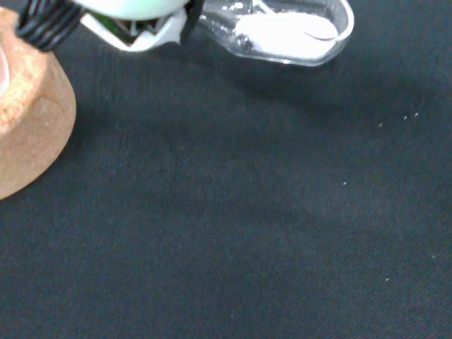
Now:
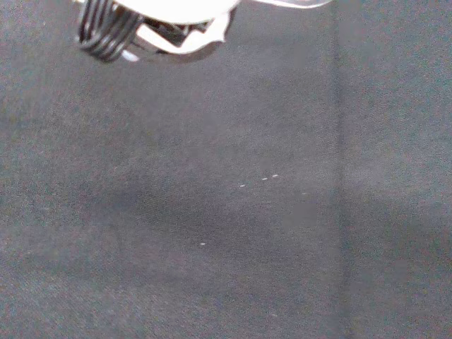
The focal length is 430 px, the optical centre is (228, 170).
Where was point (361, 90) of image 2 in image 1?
out of view
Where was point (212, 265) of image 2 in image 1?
[357, 206]
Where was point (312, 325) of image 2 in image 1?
out of view
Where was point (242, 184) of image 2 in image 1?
[383, 124]
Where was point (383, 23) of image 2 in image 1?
out of view
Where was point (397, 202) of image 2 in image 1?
out of view
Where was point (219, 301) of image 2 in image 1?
[368, 243]
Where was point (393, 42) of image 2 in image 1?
out of view
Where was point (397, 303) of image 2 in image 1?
out of view
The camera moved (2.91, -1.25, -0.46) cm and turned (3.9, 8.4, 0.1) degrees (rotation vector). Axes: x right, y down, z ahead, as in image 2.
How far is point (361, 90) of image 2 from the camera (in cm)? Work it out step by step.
Same point in image 1: out of view, so can't triangulate
Estimated depth: about 21.7 cm
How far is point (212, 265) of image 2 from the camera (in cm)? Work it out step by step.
Same point in image 1: (357, 206)
Lens distortion: small
With the camera's turn undone = (357, 206) rotated by (-3.9, -8.4, -0.1) degrees = (292, 234)
Shift in x = 292 - 212 = 80 px
Pixels from centre = 292 - 228 = 64 px
Depth = (focal length * move right - pixels from centre * move ahead) / shift = (430 * 2.91 - 64 * (-0.46)) / 80 = (1251.3 - (-29.44)) / 80 = 1280.74 / 80 = 16.0 cm
